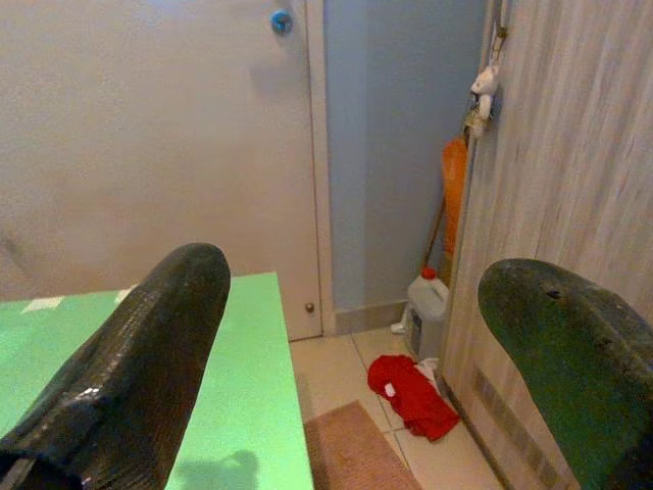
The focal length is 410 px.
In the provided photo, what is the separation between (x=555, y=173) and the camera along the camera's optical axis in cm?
57.0

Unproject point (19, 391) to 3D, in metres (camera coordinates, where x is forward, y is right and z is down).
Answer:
(0.462, -0.346, 0.169)

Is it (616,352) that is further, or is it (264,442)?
(264,442)

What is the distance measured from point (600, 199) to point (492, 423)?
20.32 inches

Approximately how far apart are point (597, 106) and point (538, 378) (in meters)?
0.531

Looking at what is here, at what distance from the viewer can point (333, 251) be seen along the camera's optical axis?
1126mm

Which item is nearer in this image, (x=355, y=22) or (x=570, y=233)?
(x=570, y=233)

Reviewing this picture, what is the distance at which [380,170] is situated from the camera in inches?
41.24

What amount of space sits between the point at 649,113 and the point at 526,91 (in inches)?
7.87

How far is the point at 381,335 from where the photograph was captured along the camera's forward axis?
122.7 centimetres

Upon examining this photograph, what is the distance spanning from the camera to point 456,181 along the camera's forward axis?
94.8 cm

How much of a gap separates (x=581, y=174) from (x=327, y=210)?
630 mm

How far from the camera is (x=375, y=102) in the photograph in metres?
0.971

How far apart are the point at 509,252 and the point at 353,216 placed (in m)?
0.474

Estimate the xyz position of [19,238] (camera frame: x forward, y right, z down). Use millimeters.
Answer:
(954, -716, -7)

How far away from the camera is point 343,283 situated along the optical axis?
3.860 ft

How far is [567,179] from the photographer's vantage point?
549mm

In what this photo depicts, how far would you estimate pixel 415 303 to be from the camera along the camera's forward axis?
1073 mm

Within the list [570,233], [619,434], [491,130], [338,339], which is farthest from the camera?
[338,339]

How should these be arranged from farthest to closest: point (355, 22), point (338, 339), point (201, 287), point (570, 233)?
point (338, 339), point (355, 22), point (570, 233), point (201, 287)

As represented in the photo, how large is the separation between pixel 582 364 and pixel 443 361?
98.1 centimetres

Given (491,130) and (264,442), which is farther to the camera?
(491,130)

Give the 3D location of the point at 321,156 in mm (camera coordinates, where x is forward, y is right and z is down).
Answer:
(1003, -13, -206)
